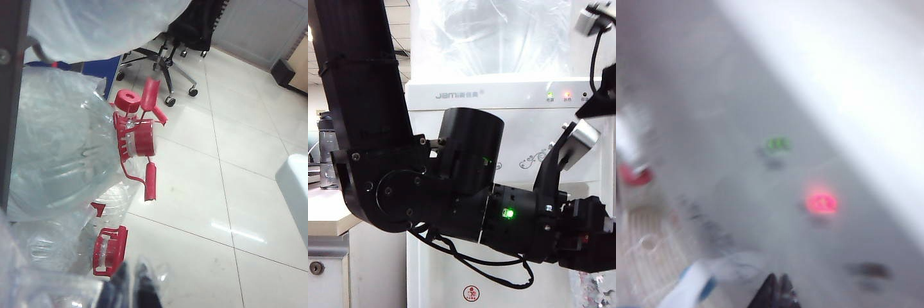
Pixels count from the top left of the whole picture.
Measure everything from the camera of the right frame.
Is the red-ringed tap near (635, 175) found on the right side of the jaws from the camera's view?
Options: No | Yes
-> No
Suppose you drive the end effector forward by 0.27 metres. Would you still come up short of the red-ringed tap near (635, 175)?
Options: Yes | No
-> No
